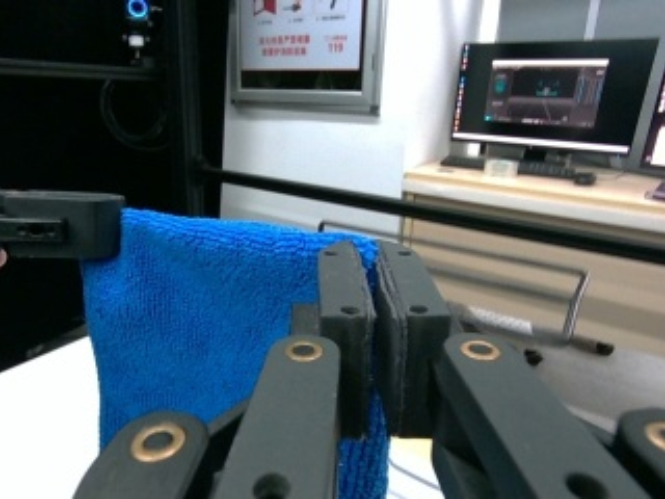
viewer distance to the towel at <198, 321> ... 16.4 cm
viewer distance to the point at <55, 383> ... 56.5 cm
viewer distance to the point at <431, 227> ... 151.1 cm
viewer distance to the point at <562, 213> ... 124.9 cm
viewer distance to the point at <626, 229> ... 117.7 cm
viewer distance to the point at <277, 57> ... 162.9 cm
